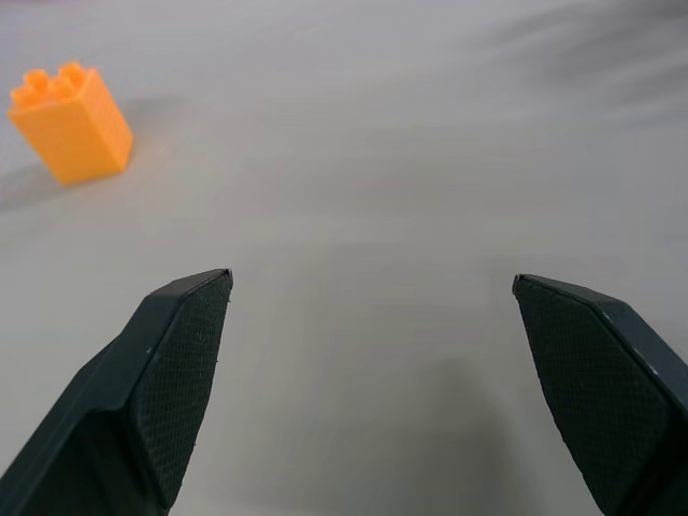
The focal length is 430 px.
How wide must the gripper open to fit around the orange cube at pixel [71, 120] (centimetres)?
I'd say 4.5 cm.
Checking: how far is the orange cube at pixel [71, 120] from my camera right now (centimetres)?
I'd estimate 19.4 cm.
